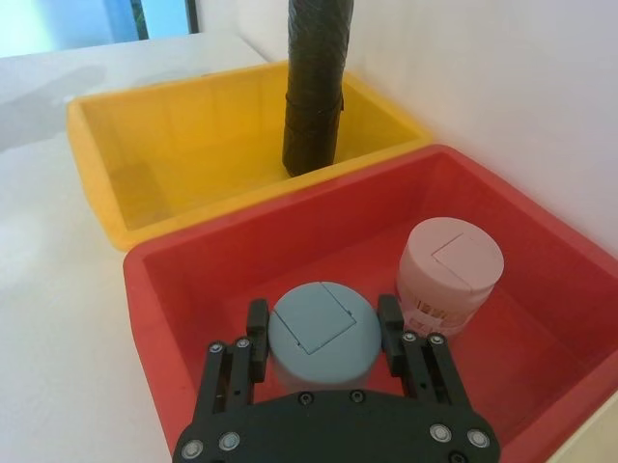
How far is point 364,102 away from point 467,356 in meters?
0.219

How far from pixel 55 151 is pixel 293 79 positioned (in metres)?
0.244

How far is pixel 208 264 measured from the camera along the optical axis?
222mm

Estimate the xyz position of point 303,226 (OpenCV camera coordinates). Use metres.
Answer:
(-0.005, -0.004, 0.244)

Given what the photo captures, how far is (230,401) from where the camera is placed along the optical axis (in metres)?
0.127

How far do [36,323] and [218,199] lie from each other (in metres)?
0.157

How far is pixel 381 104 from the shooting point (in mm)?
318

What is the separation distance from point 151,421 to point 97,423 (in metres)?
0.029

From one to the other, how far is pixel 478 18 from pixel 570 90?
0.080 m

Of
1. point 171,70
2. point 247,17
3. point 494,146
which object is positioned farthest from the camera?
point 247,17

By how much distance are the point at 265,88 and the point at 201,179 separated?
10.9 centimetres

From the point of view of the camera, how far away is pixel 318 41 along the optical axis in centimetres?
26.0

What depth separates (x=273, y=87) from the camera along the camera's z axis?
369 mm

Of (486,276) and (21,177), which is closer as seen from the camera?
(486,276)

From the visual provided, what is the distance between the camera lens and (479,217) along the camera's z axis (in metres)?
0.262

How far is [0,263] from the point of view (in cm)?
27.1

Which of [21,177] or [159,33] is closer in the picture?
[21,177]

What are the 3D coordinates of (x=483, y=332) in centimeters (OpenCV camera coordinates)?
(11.0, 6.4, 24.1)

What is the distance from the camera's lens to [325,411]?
108mm

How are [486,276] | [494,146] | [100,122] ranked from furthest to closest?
[100,122], [494,146], [486,276]

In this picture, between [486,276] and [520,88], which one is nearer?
[486,276]

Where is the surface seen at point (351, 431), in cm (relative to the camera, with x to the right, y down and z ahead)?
(1.1, 5.4, 10.1)

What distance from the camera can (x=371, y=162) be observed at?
0.255m
